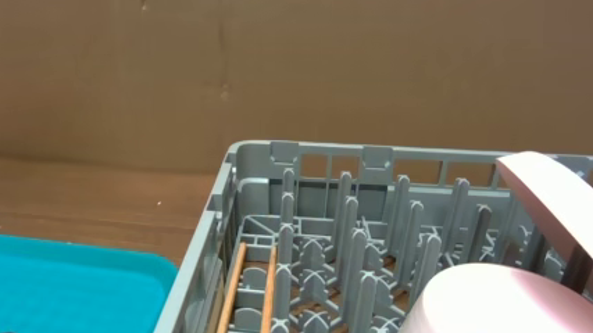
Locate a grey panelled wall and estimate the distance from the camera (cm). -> not in the image
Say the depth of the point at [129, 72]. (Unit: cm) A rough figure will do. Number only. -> 60
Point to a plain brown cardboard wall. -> [217, 43]
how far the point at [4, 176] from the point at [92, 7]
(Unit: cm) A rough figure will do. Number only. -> 27
